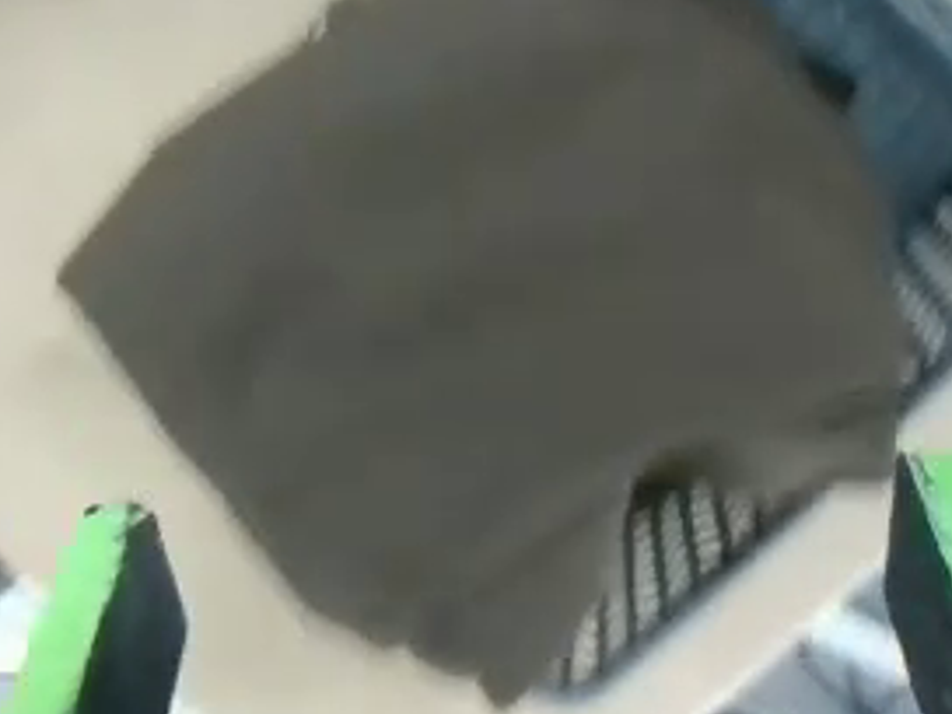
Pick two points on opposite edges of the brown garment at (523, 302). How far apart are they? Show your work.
Physical size ≈ 22.8 cm
Endpoints: (231, 506), (816, 98)
Size in pixels = √((816 - 231)² + (506 - 98)²) = 713 px
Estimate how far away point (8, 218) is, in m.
0.566
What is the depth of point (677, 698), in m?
0.617
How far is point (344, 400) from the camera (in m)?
0.344
